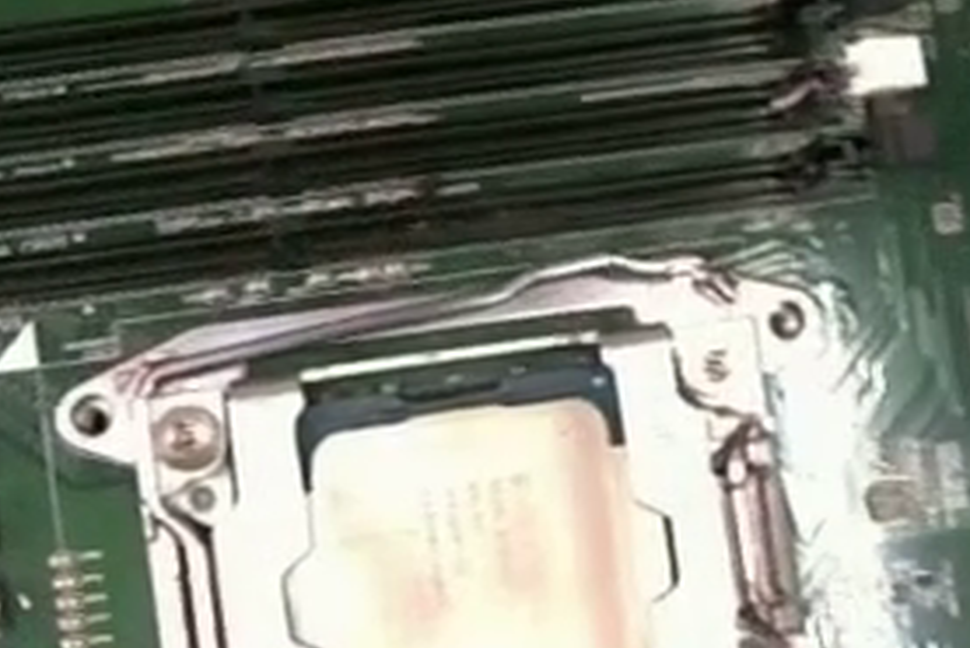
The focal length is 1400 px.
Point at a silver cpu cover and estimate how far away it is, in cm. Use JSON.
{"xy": [439, 579], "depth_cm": 17.7}
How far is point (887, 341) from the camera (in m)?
0.189
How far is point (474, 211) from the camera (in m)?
0.186
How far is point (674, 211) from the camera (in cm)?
18.7
